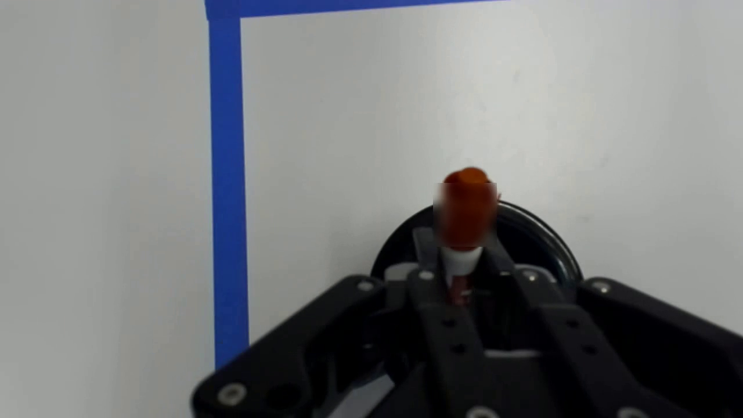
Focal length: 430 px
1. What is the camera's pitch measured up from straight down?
8 deg
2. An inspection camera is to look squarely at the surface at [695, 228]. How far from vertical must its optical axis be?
0 deg
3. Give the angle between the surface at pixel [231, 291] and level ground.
0 deg
